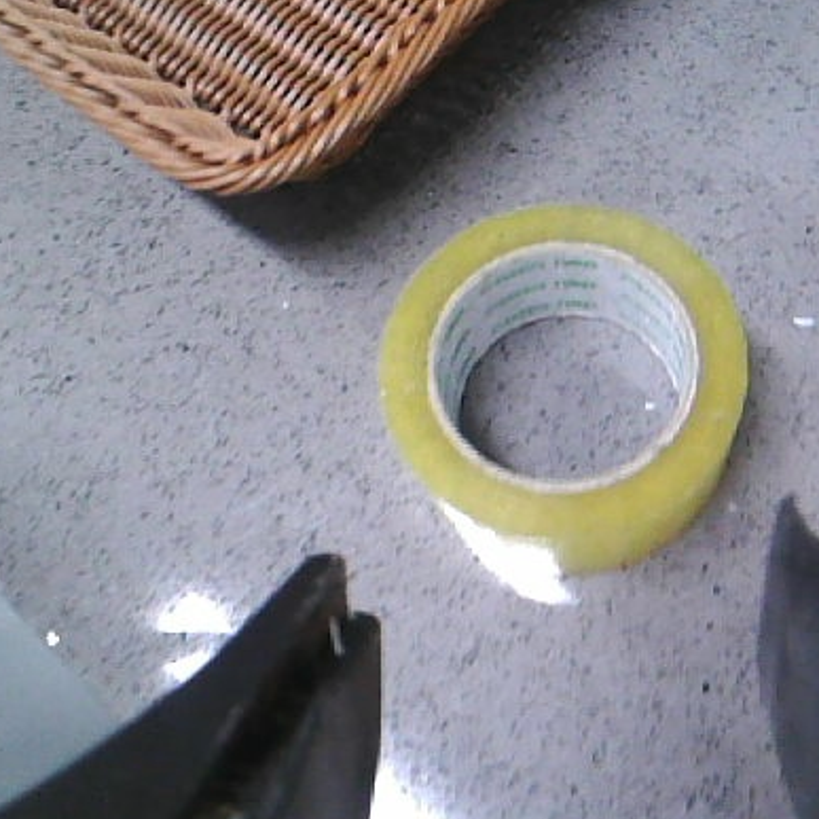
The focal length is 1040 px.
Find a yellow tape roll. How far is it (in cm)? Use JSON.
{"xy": [532, 265], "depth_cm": 33.6}
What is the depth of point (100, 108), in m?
0.333
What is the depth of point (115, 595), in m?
0.339
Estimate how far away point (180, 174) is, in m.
0.325
